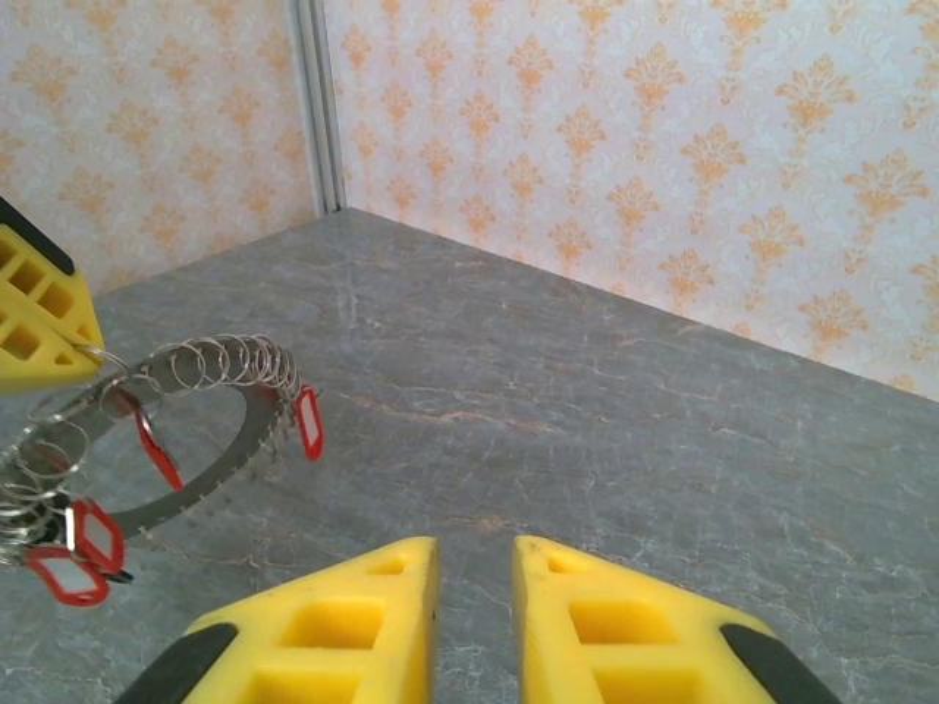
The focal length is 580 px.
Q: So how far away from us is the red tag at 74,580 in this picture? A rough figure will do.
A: Somewhere near 10 in.
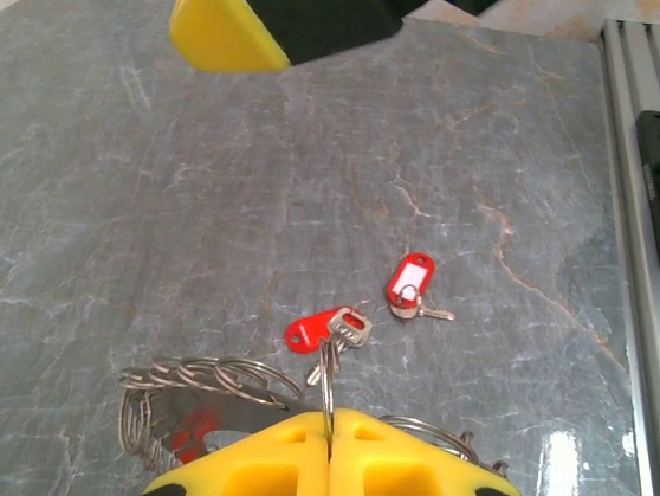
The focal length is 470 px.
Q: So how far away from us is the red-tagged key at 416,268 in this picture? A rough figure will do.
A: Somewhere near 12 in.
